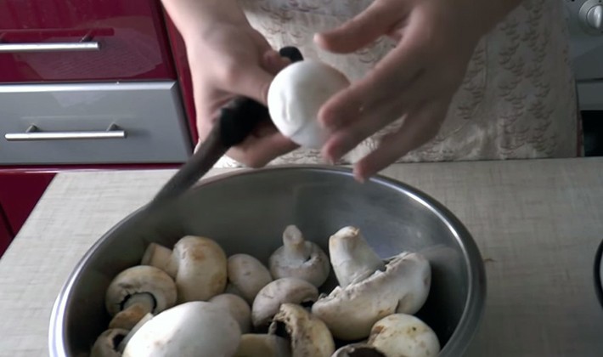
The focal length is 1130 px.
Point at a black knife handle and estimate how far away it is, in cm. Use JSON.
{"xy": [247, 110], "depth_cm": 78.8}
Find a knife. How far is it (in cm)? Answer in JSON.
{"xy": [220, 138], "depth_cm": 77.0}
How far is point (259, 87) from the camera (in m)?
0.791
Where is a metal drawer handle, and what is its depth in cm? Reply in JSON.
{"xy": [64, 135], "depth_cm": 157.1}
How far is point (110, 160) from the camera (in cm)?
162.2
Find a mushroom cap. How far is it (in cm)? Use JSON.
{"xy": [376, 297], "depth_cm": 79.7}
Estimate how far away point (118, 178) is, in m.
1.040
